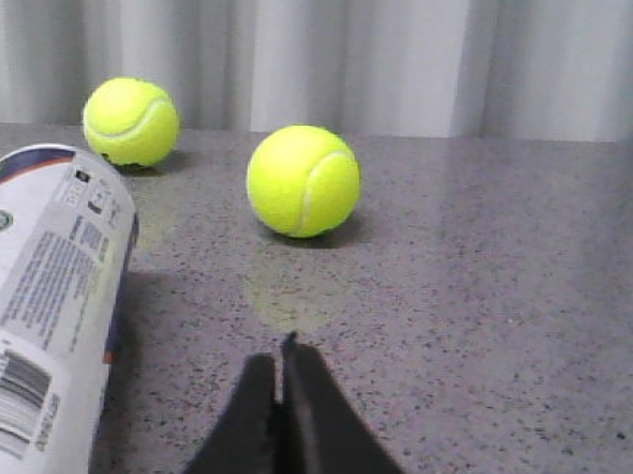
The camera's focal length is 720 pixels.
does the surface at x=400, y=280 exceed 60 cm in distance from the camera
No.
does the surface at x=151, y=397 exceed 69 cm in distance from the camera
No.
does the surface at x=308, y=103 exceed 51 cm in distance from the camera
Yes.
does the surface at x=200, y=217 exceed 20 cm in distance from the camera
Yes.
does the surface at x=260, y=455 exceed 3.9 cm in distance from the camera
Yes.
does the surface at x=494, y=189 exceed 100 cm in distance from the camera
No.
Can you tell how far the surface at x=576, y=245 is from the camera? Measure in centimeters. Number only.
46.0
